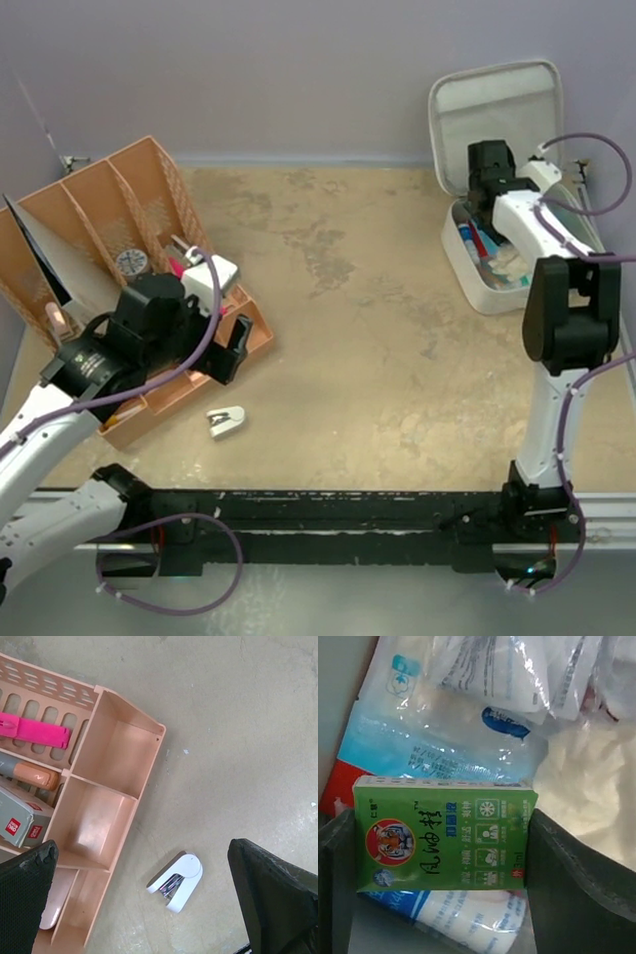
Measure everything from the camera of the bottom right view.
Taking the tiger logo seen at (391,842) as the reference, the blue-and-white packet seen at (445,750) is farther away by 62 mm.
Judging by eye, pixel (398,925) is 202 mm from the camera.
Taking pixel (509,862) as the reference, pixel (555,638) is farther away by 22 mm.
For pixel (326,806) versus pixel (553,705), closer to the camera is pixel (553,705).
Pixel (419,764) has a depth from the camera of 200 mm.
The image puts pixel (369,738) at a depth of 201 mm.
